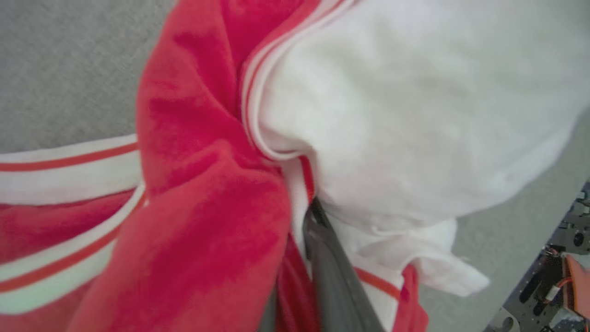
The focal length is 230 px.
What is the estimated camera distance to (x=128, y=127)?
89 mm

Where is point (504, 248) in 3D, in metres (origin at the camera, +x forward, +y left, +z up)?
(0.111, -0.109, -0.046)

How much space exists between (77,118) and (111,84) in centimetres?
2.0

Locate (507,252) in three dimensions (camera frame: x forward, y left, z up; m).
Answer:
(0.112, -0.112, -0.049)

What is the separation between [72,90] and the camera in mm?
87

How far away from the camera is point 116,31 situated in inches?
3.41

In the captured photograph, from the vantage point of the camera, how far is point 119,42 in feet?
0.285

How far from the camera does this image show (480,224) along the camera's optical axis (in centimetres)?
10.8

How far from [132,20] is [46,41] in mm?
39

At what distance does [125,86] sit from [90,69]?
17 mm

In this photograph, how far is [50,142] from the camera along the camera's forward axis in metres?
0.088

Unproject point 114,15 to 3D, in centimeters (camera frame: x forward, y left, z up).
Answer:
(8.6, 7.2, 5.7)

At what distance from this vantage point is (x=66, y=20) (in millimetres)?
86

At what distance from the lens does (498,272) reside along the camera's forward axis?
0.113 metres

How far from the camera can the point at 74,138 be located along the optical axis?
88mm
